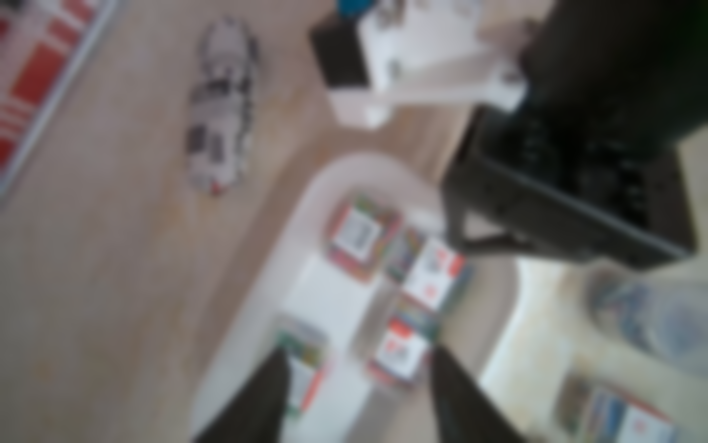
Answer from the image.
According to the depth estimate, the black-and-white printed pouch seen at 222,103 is 8.4 inches from the camera.
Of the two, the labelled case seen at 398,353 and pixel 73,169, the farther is pixel 73,169.
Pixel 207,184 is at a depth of 8.6 inches.
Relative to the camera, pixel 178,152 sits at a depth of 10.1 inches.
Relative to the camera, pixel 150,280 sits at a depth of 9.8 inches.
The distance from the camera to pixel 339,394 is 8.9 inches.
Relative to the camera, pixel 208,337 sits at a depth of 9.5 inches.
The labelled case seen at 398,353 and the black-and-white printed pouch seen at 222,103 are 9.7 inches apart.
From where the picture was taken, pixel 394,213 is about 8.7 inches away.
